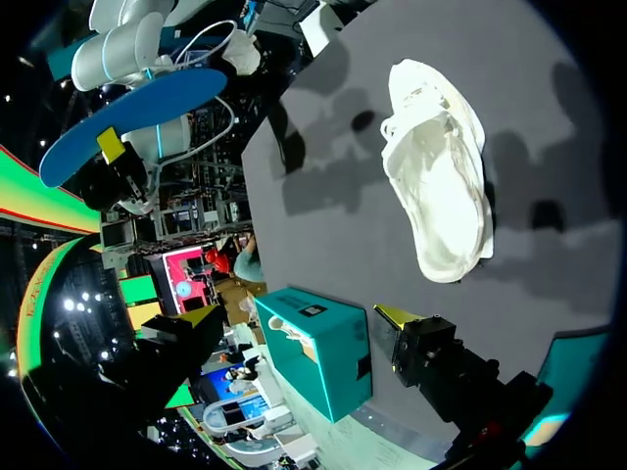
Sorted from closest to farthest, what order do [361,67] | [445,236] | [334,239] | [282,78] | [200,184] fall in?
[445,236] < [361,67] < [334,239] < [282,78] < [200,184]

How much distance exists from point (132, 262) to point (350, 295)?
6.85 metres

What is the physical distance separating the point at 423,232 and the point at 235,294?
314.3 centimetres

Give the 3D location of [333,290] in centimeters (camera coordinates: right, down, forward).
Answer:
(6.8, 14.1, 50.7)

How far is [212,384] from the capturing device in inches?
187.47

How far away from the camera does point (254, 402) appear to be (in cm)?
432.0

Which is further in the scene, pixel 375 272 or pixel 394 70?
pixel 375 272

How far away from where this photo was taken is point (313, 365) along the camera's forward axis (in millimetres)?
640

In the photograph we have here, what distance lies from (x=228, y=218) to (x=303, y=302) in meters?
2.16

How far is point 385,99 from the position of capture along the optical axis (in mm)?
275

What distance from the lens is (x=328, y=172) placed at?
440 mm

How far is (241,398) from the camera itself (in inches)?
175.98

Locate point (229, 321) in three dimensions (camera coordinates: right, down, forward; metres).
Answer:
(-1.232, 1.399, 2.955)

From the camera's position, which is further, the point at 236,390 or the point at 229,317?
the point at 236,390

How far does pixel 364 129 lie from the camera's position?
0.33m

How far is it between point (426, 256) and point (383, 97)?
0.27 metres

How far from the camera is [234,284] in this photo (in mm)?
3072

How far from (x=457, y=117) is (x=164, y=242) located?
268.5 centimetres

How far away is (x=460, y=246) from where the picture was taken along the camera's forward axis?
0.16 m

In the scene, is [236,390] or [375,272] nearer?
[375,272]

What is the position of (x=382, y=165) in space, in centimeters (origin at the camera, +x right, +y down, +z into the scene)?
(12.8, -11.6, 32.1)

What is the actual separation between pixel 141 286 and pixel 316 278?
21.916 feet

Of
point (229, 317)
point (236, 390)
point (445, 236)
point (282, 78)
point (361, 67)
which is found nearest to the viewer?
point (445, 236)
